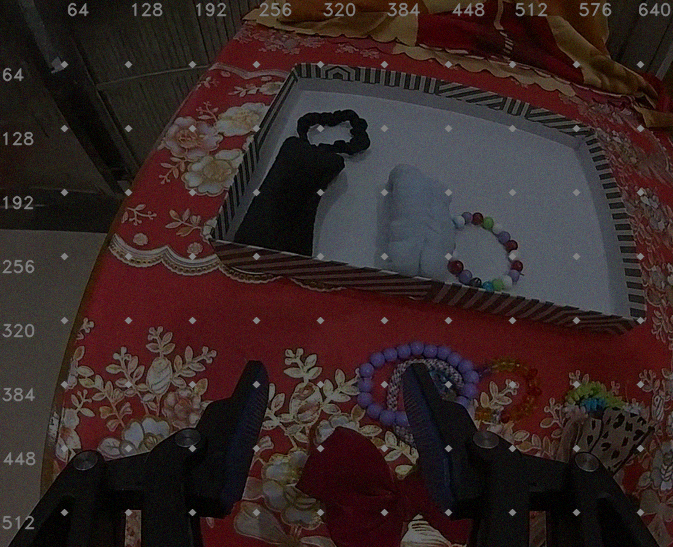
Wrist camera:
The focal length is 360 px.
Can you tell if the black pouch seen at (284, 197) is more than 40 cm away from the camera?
no
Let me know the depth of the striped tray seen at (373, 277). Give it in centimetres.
22.0
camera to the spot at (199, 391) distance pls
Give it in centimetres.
21.3
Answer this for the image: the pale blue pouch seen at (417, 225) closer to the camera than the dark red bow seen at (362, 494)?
no
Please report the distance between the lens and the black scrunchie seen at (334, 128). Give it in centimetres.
32.1
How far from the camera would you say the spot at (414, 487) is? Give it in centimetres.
17.1
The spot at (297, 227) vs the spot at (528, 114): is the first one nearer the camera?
yes
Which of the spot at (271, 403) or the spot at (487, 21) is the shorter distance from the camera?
spot at (271, 403)
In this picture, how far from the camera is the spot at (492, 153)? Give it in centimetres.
31.1
